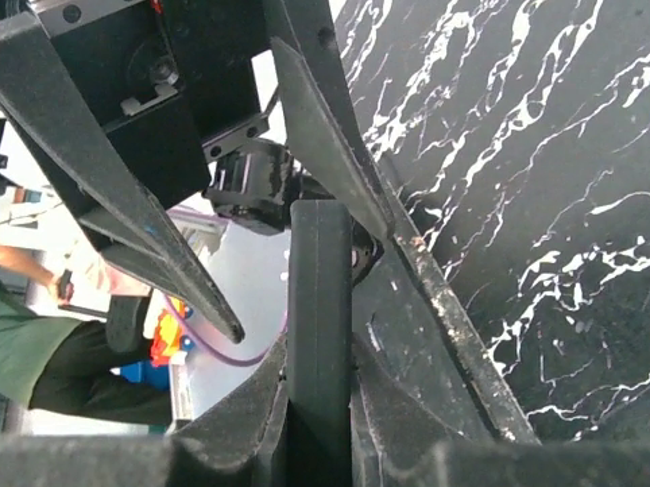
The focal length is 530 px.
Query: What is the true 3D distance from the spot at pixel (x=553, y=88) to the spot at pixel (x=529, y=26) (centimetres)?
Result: 6.6cm
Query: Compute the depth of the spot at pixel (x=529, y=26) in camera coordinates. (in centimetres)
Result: 41.1cm
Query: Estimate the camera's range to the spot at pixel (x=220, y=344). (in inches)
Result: 31.6in
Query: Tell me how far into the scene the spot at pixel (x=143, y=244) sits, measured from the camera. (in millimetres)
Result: 193mm
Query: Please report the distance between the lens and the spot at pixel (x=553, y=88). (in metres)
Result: 0.377m
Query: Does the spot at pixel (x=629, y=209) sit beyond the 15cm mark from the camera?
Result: Yes
